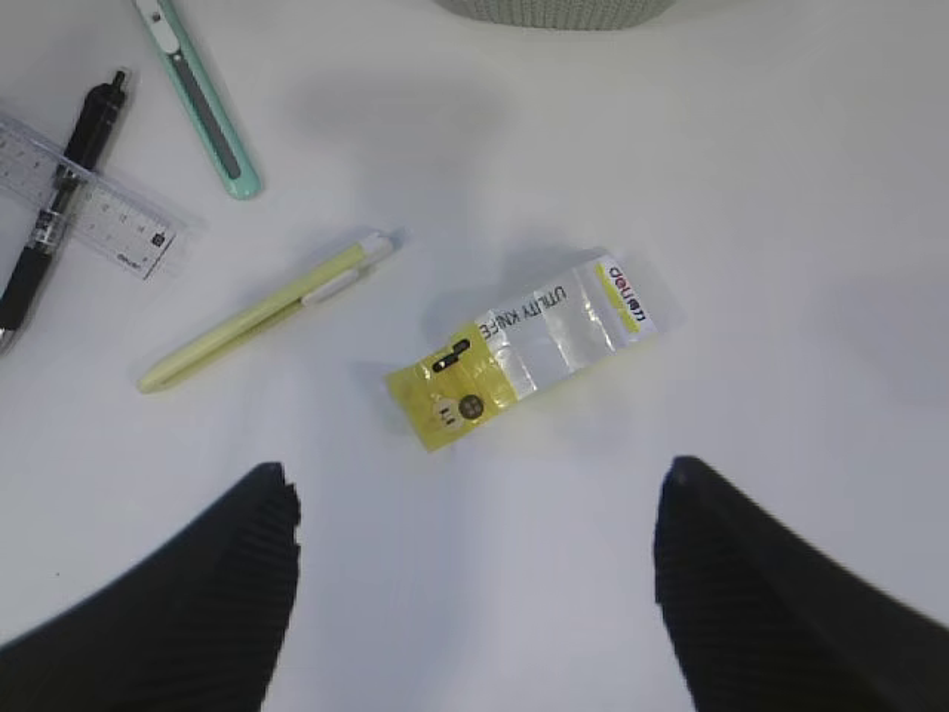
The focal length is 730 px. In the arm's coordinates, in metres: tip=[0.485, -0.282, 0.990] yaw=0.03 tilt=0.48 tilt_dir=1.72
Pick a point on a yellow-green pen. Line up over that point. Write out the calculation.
Yellow-green pen: at (341, 270)
Spot straight below the gripper: (489, 411)
Offset right in the image ≈ -0.065 m
Offset up in the image ≈ 0.063 m
Image right, in the arm's axes = (cos(yaw), sin(yaw)) = (cos(0.03), sin(0.03)) = (1.000, 0.030)
Image up, in the arm's axes = (-sin(yaw), cos(yaw)) = (-0.030, 1.000)
Move = offset right · image right + offset up · image up = -0.065 · (1.000, 0.030) + 0.063 · (-0.030, 1.000) = (-0.067, 0.061) m
Goal = tip + move = (0.485, -0.282) + (-0.067, 0.061) = (0.418, -0.221) m
Length of the move = √((-0.067)² + 0.061²) = 0.091 m
Already lined up (within 0.02 m)? 0.091 ≥ 0.02, so no
